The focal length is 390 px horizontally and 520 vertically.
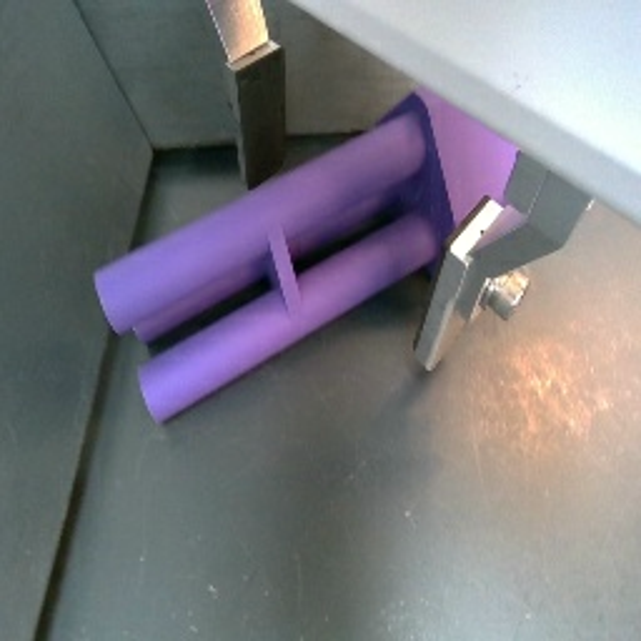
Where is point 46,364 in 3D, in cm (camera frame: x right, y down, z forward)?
(-8.3, 1.0, 12.1)

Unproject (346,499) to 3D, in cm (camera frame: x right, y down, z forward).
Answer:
(1.0, 4.1, 12.0)

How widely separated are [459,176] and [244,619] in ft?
0.40

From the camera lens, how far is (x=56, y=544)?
109 millimetres

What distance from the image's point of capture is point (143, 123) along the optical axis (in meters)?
0.19

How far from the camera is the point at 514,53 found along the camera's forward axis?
6.3 cm

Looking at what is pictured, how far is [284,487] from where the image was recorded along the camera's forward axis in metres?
0.12

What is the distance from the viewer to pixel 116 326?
0.12 metres

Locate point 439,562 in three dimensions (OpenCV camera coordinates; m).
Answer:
(0.036, 0.051, 0.111)

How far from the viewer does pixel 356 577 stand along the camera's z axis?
11.0cm

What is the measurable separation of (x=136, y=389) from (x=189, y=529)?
0.146 ft

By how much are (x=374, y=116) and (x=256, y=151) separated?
0.06 metres

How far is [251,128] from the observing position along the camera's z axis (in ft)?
0.52

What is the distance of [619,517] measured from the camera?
0.12 meters

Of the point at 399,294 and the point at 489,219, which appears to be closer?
the point at 489,219

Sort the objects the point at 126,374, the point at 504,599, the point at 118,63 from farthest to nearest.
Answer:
the point at 118,63
the point at 126,374
the point at 504,599

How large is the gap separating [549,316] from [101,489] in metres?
0.17

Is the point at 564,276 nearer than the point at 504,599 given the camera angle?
No

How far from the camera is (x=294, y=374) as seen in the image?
14.0 cm

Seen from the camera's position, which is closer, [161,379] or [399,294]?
[161,379]

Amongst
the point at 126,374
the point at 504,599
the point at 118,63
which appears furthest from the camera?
the point at 118,63

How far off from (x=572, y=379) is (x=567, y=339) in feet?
0.04

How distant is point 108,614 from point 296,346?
8.3cm
